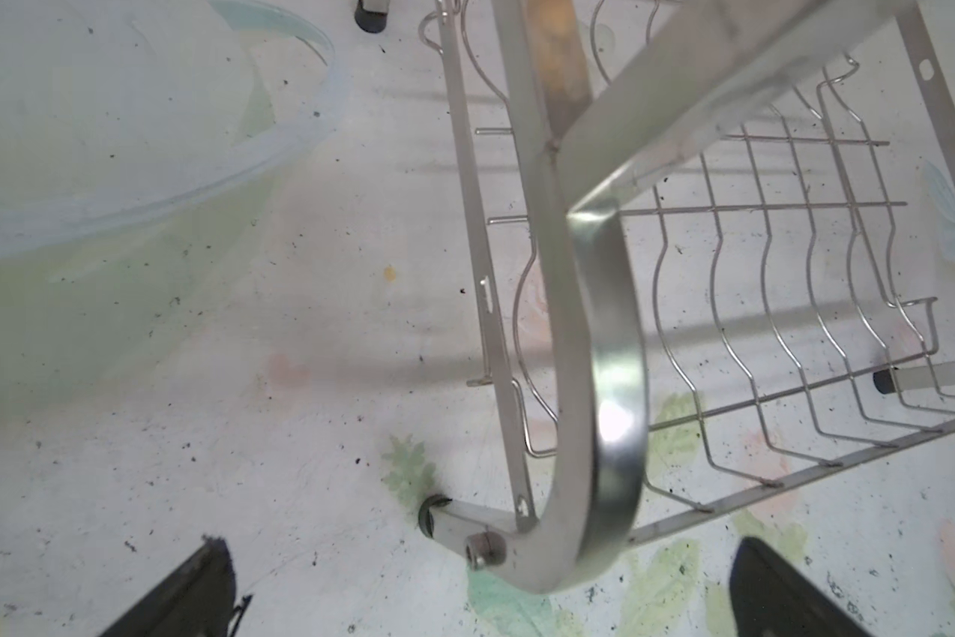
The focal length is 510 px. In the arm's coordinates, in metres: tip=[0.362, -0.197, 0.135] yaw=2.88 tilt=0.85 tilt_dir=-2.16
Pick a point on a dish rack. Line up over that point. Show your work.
Dish rack: at (746, 340)
Going straight down, the gripper lands at: (372, 520)
Gap right in the image ≈ 0.213 m
Gap up in the image ≈ 0.085 m
Image right, in the arm's axes = (cos(yaw), sin(yaw)) = (cos(2.88), sin(2.88)) = (-0.966, 0.259)
Image up, in the arm's axes = (-sin(yaw), cos(yaw)) = (-0.259, -0.966)
Move = gap right * image right + gap up * image up = 0.213 * (-0.966, 0.259) + 0.085 * (-0.259, -0.966) = (-0.228, -0.027) m
New position = tip + move = (0.362, -0.197) + (-0.228, -0.027) = (0.134, -0.224) m
Length of the move = sqrt((-0.228)^2 + (-0.027)^2) = 0.230 m
Already lined up (within 0.02 m)? 0.230 >= 0.02, so no
